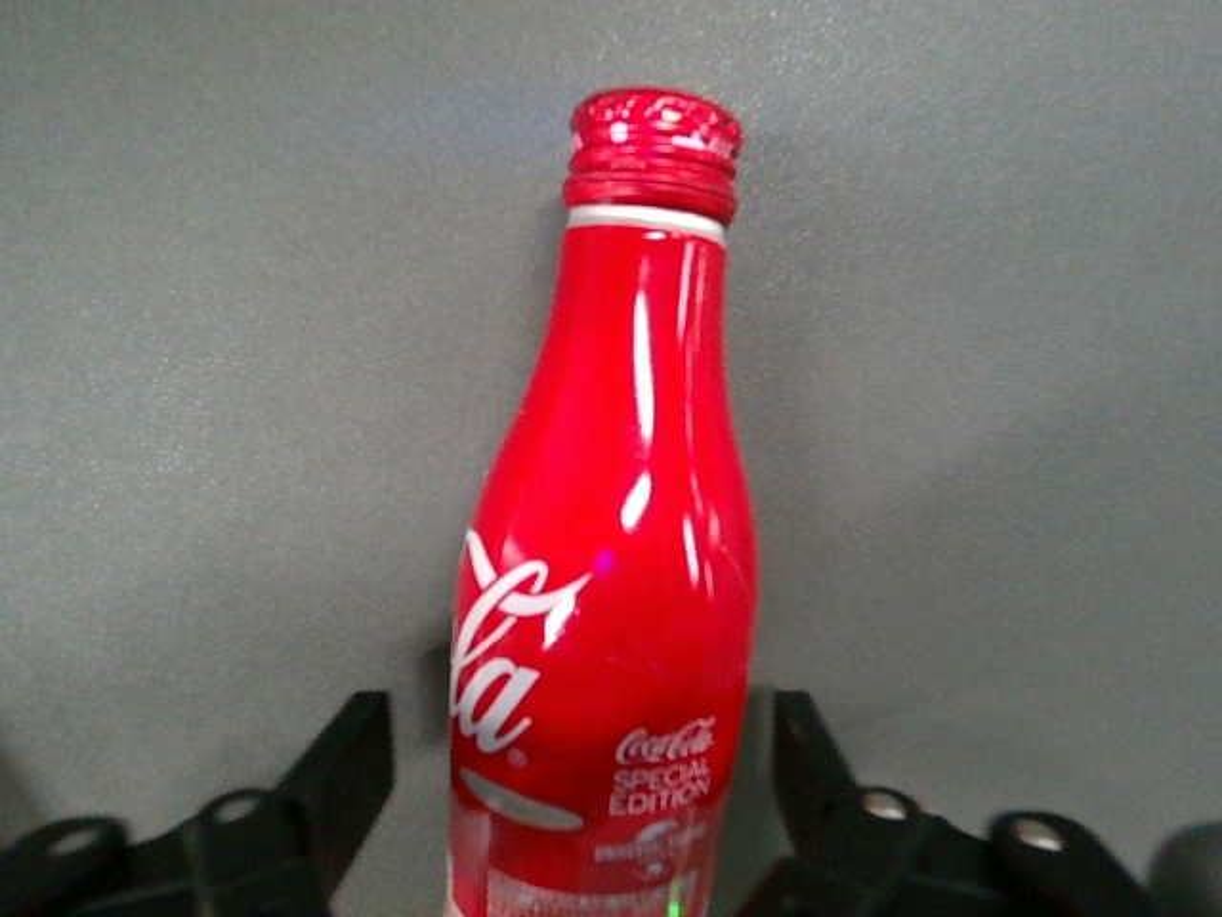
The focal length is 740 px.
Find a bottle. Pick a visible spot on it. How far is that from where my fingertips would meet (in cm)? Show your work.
Where the fingertips would meet: pixel (573, 712), depth: about 15.5 cm
Bottle: pixel (611, 575), depth: about 10.5 cm
Forward = object depth - fingertip depth = 10.5 - 15.5 = -5.0 cm
Right of the fingertips: about 0.9 cm
Down from the fingertips: about -3.7 cm
Distance = sqrt(forward^2 + right^2 + down^2) = sqrt((-5.0)^2 + 0.9^2 + (-3.7)^2) = 6.3 cm
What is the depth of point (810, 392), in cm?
15.3
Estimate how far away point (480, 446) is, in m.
0.15
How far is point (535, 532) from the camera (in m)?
0.11
